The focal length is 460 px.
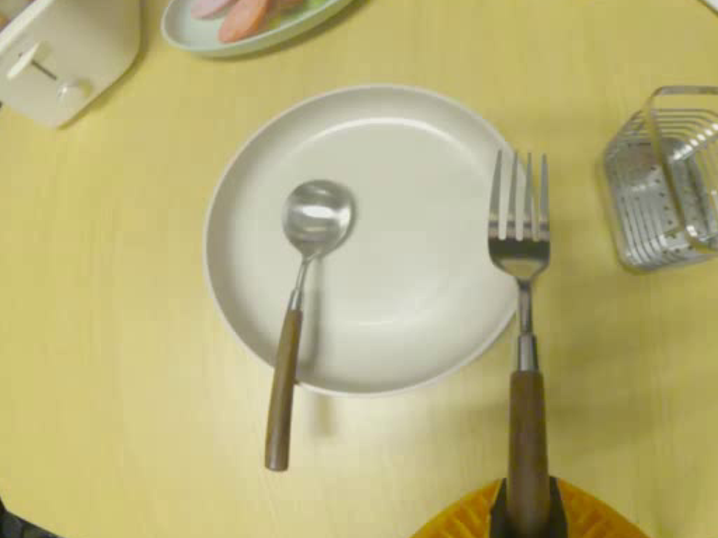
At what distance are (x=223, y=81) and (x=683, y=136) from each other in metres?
0.372

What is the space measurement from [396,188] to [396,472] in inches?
8.30

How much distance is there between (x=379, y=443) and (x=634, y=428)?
0.168 meters

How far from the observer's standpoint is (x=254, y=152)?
12.16 inches

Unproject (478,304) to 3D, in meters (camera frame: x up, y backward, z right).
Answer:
(-0.024, -0.267, 0.071)

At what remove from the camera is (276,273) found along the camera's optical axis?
1.006ft

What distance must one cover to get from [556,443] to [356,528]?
151 millimetres

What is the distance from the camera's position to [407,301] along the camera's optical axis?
28.7 cm

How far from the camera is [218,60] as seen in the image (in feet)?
1.232

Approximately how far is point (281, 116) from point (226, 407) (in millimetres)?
225

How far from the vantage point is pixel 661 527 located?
219 millimetres

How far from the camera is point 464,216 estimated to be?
289 millimetres

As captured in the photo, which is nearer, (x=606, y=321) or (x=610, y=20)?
(x=606, y=321)

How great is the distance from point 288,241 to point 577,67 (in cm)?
26.7

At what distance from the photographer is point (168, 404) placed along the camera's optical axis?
315 millimetres

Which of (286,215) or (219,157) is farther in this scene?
(219,157)

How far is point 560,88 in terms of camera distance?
1.005ft

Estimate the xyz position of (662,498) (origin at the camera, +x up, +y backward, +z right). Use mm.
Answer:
(-182, -223, 191)

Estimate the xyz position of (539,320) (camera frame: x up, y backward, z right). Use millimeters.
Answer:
(-37, -271, 112)

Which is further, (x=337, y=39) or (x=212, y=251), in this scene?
(x=337, y=39)

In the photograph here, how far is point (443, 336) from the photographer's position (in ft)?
0.879
